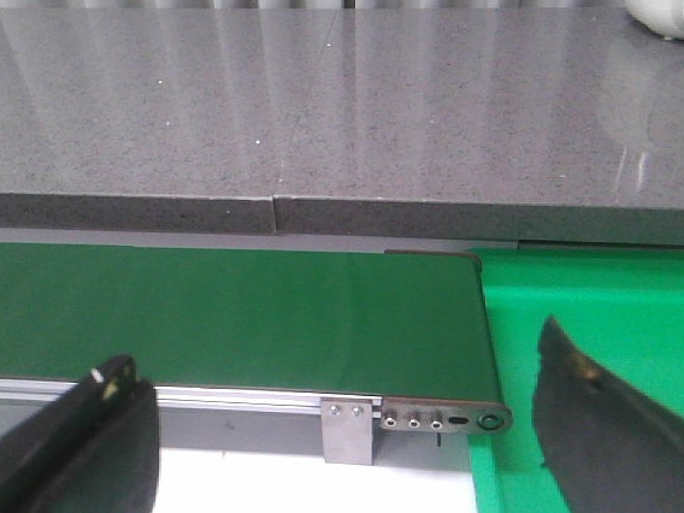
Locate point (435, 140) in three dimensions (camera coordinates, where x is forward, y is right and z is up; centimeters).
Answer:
(61.7, 9.7, 12.1)

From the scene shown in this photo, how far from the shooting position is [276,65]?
2.639ft

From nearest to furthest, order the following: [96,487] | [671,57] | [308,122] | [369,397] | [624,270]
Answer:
[96,487] → [369,397] → [624,270] → [308,122] → [671,57]

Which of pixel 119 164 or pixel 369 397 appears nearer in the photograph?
pixel 369 397

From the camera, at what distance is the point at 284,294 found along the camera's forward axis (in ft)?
1.516

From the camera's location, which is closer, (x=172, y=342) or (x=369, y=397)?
(x=369, y=397)

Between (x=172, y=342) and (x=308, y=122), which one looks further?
(x=308, y=122)

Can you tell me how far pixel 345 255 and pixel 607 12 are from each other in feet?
2.521

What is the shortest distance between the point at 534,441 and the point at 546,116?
373mm

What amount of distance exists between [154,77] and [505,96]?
1.473 ft

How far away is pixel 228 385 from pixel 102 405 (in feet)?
1.008

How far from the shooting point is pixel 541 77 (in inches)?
29.63

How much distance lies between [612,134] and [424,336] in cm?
34.8

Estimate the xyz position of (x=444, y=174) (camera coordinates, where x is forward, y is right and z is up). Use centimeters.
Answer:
(56.1, 9.7, 7.8)

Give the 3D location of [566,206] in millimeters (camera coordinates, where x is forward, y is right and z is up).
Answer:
(514, 192, 43)

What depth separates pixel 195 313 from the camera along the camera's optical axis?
447 mm

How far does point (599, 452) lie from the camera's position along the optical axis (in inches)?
3.68

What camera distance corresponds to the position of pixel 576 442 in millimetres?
100

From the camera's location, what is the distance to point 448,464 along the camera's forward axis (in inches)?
16.77

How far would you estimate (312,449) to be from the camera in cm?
43.6

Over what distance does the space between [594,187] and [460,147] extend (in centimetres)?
13.3

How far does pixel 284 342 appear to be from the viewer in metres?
0.423

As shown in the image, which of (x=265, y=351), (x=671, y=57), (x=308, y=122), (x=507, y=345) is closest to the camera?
(x=265, y=351)
